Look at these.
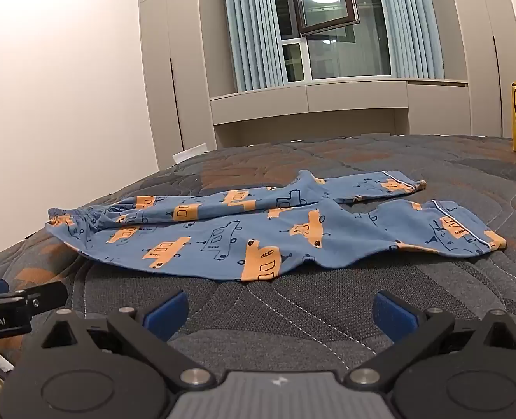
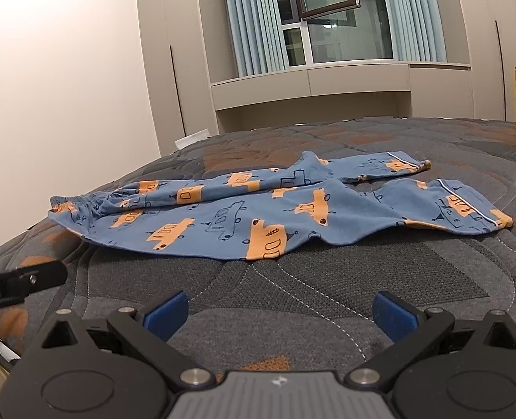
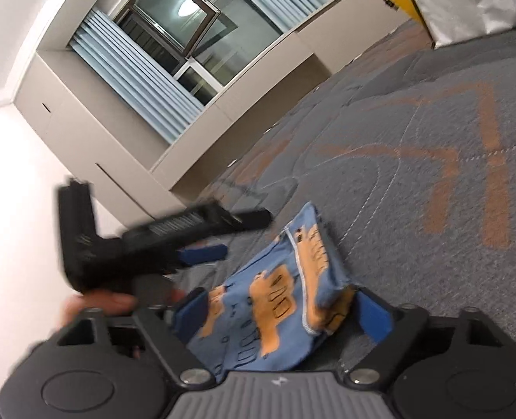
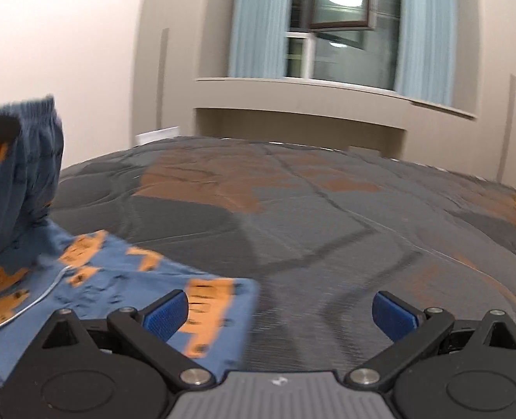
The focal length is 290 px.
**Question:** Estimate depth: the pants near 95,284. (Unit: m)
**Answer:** Approx. 0.221 meters

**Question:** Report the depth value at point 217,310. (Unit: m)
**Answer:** Approx. 0.211 meters

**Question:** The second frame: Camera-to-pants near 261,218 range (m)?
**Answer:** Approx. 0.337 meters

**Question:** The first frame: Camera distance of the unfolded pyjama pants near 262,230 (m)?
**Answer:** Approx. 0.365 meters

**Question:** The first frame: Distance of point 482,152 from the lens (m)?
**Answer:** Approx. 0.761 meters

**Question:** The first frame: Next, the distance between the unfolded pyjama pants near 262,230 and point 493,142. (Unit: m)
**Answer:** Approx. 1.247 meters

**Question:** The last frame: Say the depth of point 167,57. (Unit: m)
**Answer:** Approx. 1.763 meters

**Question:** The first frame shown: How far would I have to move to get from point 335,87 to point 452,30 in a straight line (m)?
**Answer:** Approx. 1.074 meters

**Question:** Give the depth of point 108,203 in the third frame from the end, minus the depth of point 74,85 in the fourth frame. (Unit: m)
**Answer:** -0.937 meters

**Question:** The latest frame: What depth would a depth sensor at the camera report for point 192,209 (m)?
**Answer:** Approx. 0.460 meters

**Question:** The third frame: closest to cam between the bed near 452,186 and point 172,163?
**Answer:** The bed near 452,186

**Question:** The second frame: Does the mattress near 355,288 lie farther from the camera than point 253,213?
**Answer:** Nope

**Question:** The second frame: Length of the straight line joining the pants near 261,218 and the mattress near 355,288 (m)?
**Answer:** Approx. 0.162 meters

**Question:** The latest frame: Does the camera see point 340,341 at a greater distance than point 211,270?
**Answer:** Nope

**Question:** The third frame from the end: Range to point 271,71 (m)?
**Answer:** Approx. 2.204 meters

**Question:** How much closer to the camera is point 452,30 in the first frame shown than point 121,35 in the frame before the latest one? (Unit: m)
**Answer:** 0.535 meters

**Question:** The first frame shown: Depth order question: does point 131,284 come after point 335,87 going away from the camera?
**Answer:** Nope

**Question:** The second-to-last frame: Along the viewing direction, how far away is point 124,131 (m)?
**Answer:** Approx. 2.033 meters

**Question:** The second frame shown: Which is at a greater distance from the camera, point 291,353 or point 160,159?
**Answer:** Point 160,159

